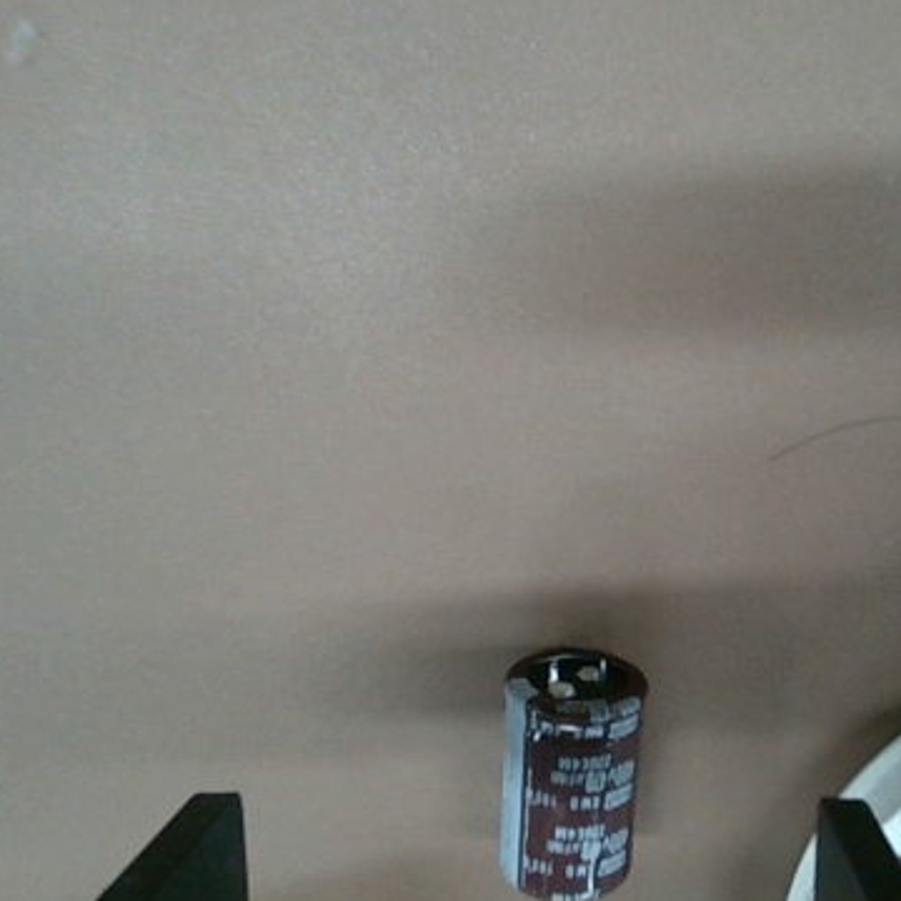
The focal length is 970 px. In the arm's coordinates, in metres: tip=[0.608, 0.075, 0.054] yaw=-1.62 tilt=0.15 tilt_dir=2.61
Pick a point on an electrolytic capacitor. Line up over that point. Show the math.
Electrolytic capacitor: at (571, 779)
Where the gripper would land: (551, 756)
Gap right in the image ~ 0.003 m
Gap up in the image ~ -0.005 m
Image right, in the arm's axes = (cos(yaw), sin(yaw)) = (cos(-1.62), sin(-1.62)) = (-0.049, -0.999)
Image up, in the arm's axes = (-sin(yaw), cos(yaw)) = (0.999, -0.049)
Move = gap right * image right + gap up * image up = 0.003 * (-0.049, -0.999) + (-0.005) * (0.999, -0.049) = (-0.005, -0.003) m
Target = tip + move = (0.608, 0.075) + (-0.005, -0.003) = (0.603, 0.072) m
Length of the move = sqrt((-0.005)**2 + (-0.003)**2) = 0.006 m
Lined up already (within 0.02 m)? 0.006 < 0.02, so yes
